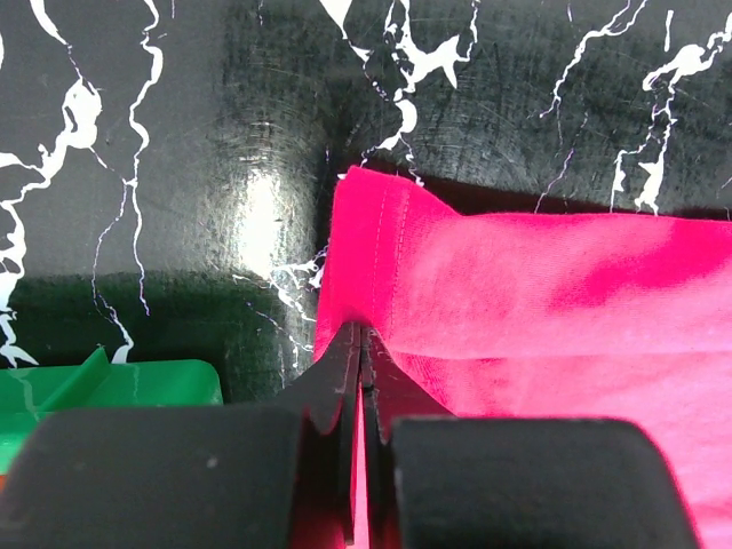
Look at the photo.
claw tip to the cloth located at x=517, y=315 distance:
5 centimeters
